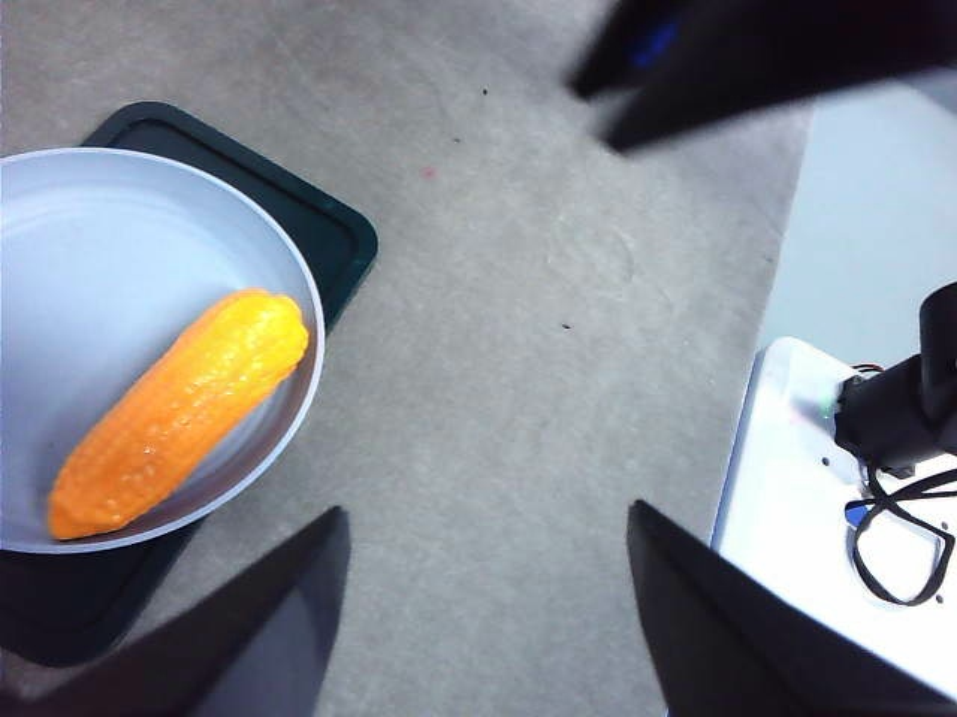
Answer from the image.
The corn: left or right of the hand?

left

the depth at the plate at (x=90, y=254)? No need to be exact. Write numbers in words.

thirty-five centimetres

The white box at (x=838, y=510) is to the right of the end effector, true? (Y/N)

Y

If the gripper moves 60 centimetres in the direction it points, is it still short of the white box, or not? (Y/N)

N

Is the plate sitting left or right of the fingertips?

left

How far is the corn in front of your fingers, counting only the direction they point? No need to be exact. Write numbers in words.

sixteen centimetres

